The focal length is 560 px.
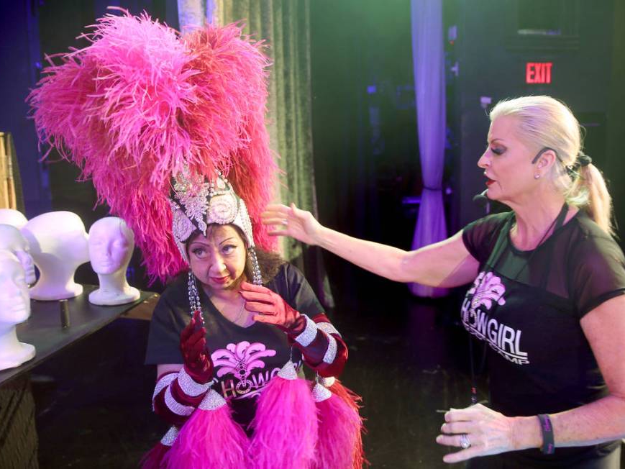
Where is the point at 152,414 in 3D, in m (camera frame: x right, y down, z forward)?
(-0.79, 0.89, 2.75)

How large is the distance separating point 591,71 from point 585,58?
4.9 inches

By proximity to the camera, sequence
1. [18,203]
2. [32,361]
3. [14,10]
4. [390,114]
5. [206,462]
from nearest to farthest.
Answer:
1. [206,462]
2. [32,361]
3. [18,203]
4. [14,10]
5. [390,114]

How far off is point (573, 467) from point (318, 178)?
178 inches

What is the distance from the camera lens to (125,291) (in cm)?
254

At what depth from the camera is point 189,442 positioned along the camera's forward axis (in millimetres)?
1325

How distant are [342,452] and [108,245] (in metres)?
1.44

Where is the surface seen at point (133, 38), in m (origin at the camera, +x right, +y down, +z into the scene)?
(-0.40, -0.44, 1.25)

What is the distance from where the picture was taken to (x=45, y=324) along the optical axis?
7.24ft

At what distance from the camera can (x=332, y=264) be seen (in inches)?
231

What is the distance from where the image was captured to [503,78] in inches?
184

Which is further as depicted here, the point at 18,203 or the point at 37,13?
the point at 37,13

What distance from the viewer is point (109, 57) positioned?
4.11ft

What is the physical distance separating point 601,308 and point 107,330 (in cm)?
306

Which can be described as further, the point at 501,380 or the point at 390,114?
the point at 390,114

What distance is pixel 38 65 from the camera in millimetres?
4408

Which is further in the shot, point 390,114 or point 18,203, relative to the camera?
point 390,114

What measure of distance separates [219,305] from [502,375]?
75cm

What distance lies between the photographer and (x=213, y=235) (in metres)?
1.38

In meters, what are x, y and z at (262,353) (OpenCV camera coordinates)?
(-0.13, 0.30, 1.43)

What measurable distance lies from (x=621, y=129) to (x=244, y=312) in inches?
179

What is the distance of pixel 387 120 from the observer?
6.02 meters

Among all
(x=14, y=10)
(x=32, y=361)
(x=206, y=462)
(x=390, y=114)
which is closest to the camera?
(x=206, y=462)
